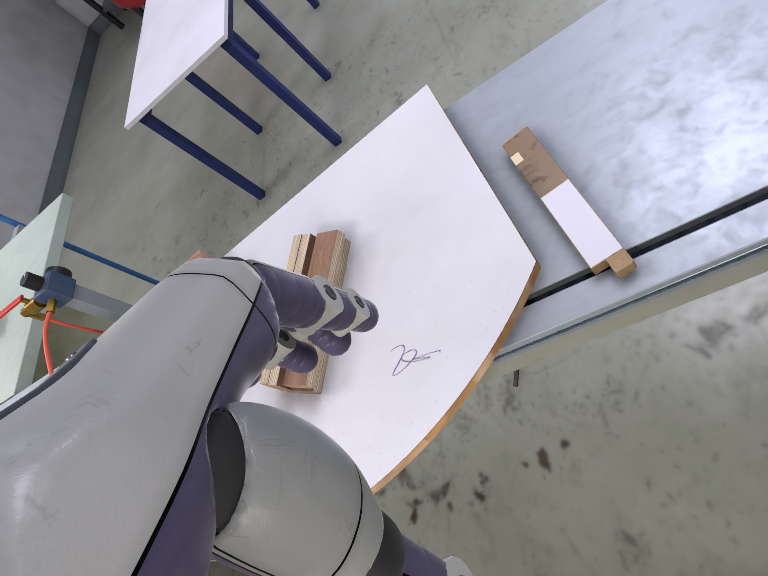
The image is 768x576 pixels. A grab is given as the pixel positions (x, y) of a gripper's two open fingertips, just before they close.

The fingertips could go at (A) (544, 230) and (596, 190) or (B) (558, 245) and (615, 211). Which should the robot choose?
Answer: A

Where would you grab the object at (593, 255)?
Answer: [[541, 216], [585, 185]]

